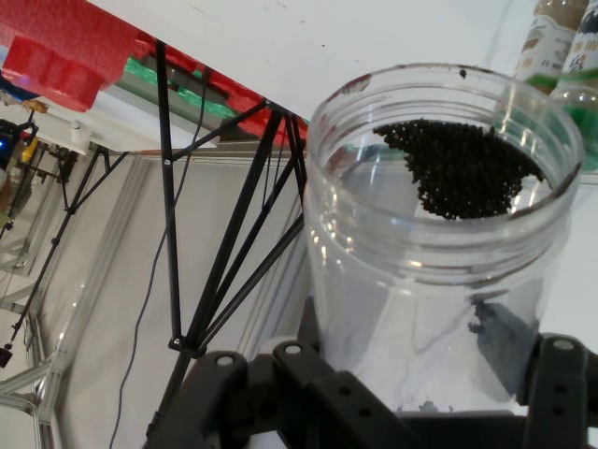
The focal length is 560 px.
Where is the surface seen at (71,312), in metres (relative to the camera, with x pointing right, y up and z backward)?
(-1.318, -0.512, -3.308)

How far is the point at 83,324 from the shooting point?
3234 millimetres

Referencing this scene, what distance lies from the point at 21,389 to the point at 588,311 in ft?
11.548

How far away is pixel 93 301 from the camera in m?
3.153

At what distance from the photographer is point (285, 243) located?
89.3cm

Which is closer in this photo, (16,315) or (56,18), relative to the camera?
(56,18)

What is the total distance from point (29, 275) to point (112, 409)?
6.697ft

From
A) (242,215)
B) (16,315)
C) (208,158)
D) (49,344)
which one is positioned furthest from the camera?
(16,315)

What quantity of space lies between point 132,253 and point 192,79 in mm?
1919

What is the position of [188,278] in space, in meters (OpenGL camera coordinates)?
(-0.370, -0.180, -1.897)

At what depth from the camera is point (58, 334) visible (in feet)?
11.238

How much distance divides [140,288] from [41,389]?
124.5 cm

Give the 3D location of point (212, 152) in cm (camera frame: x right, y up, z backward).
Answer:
(-28.0, 23.7, -183.9)

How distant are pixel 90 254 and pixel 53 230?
2.754 feet

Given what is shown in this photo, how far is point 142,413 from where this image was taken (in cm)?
210.4

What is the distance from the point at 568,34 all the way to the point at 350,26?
0.203 m

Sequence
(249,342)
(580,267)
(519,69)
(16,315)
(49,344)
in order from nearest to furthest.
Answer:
(519,69), (580,267), (249,342), (49,344), (16,315)

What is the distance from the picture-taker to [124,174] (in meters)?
3.287

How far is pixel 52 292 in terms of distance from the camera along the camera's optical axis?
3.887 metres

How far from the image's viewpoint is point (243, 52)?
0.660 metres

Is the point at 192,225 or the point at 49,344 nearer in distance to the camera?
the point at 192,225

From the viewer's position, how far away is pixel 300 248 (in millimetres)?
1213

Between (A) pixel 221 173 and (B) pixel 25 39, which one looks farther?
(A) pixel 221 173
